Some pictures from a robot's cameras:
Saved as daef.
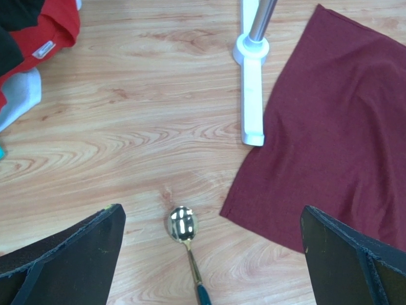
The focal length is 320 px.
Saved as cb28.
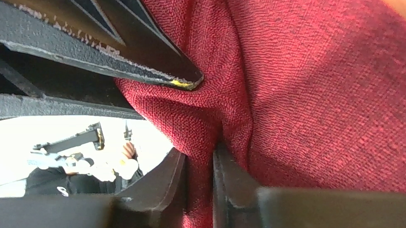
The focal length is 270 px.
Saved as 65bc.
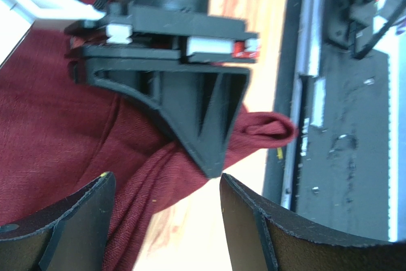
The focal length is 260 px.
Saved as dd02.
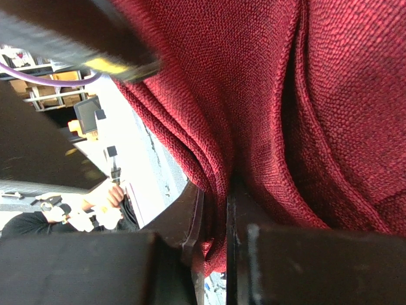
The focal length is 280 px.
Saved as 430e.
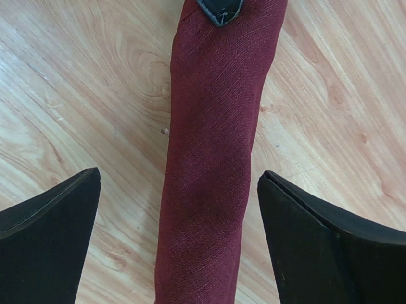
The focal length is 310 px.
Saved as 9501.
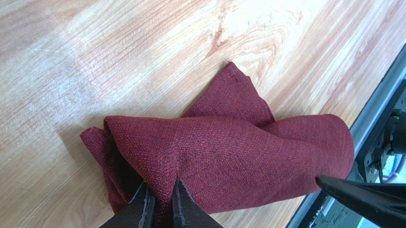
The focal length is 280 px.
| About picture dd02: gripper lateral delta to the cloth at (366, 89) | 4.0 cm right |
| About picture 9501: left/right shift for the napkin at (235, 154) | 4.3 cm right |
